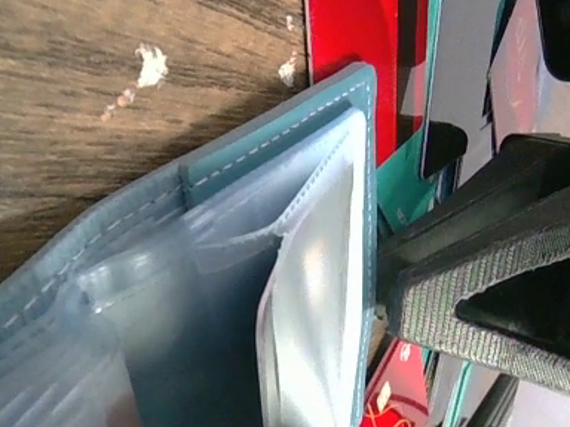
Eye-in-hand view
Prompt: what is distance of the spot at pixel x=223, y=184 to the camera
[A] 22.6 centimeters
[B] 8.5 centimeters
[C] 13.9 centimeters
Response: B

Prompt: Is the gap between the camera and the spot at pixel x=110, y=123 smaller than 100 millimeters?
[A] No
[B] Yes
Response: B

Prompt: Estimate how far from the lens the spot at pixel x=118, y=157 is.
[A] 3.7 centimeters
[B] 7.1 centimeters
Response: B

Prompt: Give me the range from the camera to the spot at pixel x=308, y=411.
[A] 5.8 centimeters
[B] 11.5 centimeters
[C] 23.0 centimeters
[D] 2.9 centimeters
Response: B

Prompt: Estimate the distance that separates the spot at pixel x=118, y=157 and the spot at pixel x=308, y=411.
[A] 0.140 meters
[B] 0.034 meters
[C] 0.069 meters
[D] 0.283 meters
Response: C

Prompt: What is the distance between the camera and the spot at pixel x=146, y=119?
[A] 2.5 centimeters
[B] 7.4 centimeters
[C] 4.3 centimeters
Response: B

